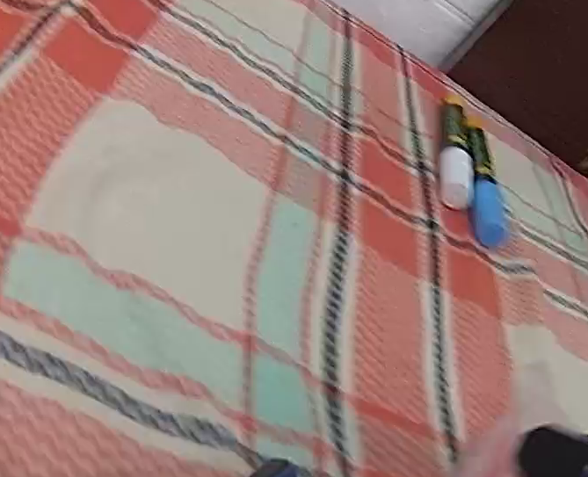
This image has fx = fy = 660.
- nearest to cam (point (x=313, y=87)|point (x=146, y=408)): point (x=146, y=408)
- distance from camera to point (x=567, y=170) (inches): 20.6
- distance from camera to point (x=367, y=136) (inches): 13.5
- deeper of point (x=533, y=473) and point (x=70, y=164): point (x=70, y=164)
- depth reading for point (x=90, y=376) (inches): 6.4
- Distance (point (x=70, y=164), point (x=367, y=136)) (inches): 7.0
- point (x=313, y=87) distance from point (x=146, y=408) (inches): 8.9
